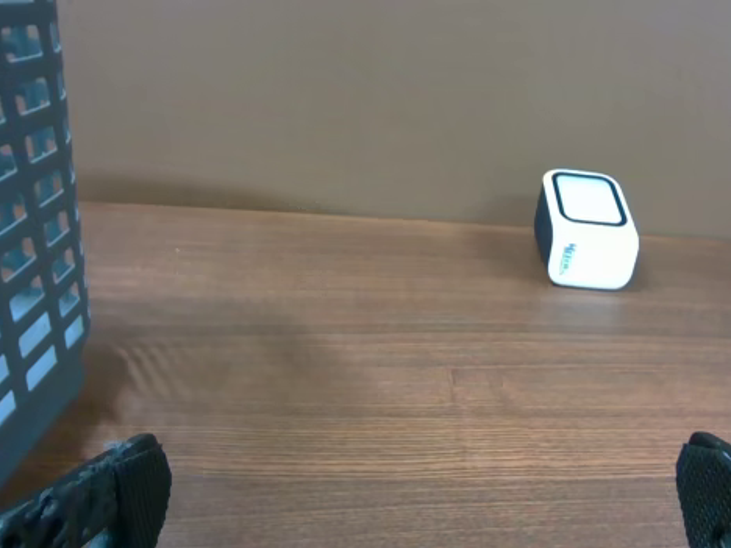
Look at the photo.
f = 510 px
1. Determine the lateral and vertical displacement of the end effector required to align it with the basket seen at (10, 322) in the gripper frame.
20.3 centimeters left, 5.3 centimeters down
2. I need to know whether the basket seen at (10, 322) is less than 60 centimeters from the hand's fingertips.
yes
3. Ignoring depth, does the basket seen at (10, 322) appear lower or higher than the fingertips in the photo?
higher
